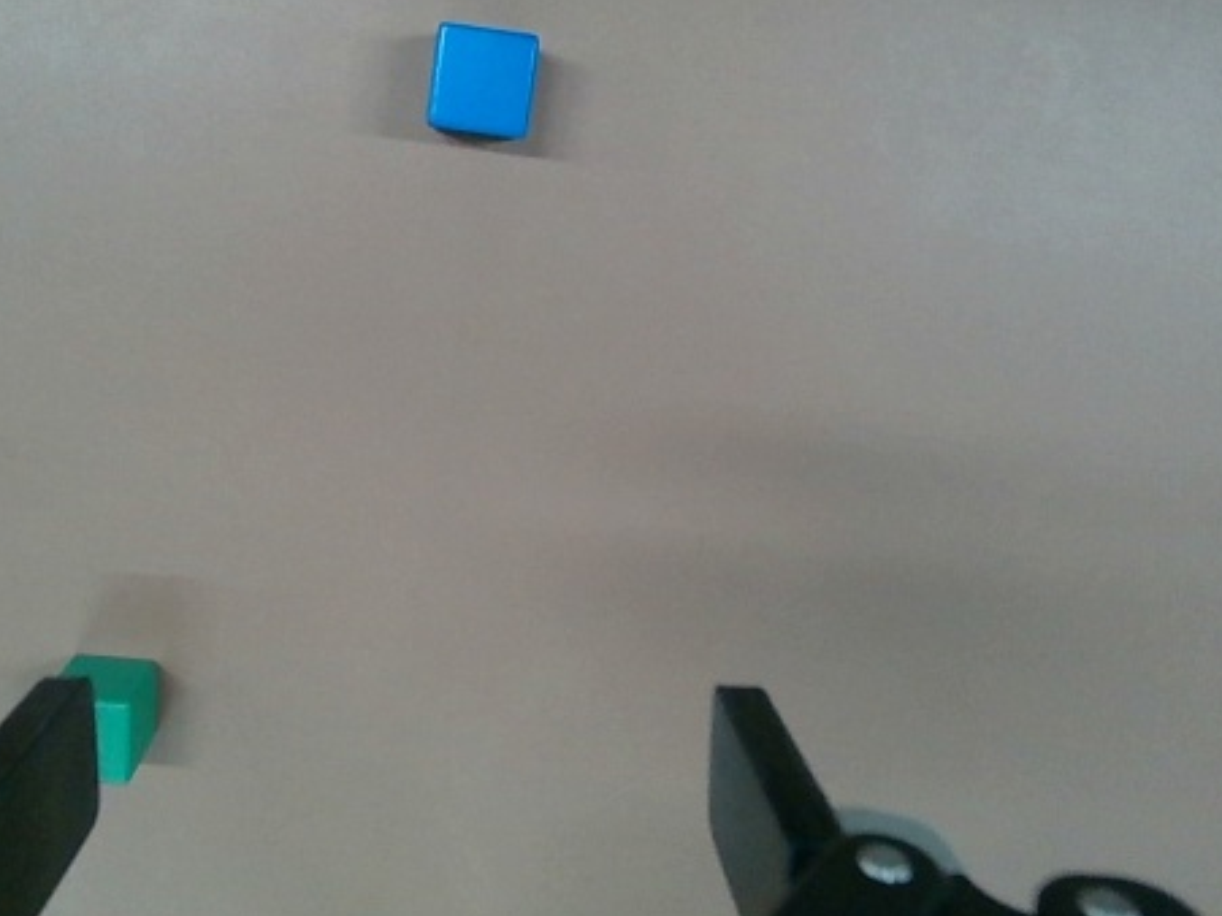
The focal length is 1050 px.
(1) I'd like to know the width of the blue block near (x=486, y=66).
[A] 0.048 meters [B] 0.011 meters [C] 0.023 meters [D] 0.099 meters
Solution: A
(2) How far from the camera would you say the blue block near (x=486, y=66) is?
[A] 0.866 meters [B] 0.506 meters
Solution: B
